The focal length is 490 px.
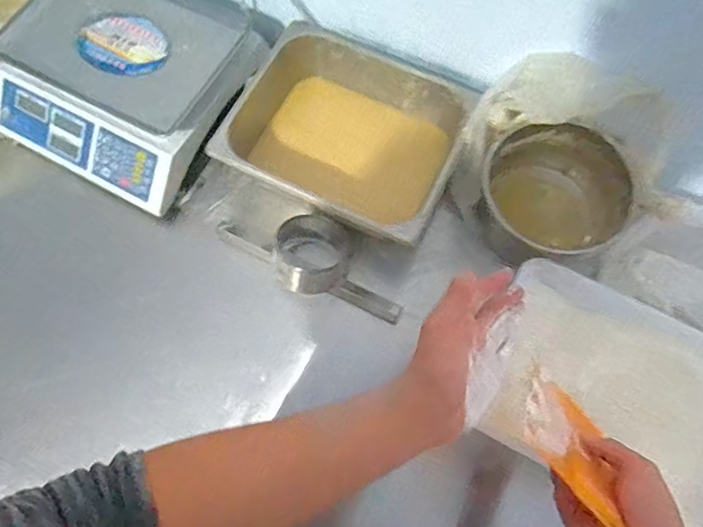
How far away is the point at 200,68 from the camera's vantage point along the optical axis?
2.377ft

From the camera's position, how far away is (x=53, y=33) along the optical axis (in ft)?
2.412

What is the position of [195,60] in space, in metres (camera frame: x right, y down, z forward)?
(-0.233, -0.303, 0.732)

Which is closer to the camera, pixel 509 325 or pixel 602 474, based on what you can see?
pixel 602 474

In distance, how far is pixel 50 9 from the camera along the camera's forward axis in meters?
0.740

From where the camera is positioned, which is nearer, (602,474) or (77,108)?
(602,474)

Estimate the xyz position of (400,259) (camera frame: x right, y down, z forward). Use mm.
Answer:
(74, -6, 748)

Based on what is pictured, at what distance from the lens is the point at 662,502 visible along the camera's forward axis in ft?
1.294

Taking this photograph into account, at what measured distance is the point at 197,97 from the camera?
71.7 cm

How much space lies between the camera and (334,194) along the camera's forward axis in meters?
0.789

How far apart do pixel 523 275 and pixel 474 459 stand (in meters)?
0.456

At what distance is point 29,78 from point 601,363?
92.5 centimetres

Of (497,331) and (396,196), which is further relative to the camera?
(396,196)

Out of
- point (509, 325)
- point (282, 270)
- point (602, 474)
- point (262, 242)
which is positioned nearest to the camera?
point (602, 474)

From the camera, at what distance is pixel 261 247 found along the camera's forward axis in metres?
0.746

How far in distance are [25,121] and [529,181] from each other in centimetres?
79.4

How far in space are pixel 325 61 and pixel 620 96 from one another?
1.393ft

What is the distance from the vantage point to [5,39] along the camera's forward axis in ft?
2.396

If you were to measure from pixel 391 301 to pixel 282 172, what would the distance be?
26.9cm

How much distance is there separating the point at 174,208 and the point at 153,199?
0.040m

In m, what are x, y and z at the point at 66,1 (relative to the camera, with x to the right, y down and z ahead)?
(-0.435, -0.400, 0.746)

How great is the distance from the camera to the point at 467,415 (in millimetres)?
410

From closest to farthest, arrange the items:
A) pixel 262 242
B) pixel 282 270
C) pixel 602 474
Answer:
pixel 602 474
pixel 282 270
pixel 262 242
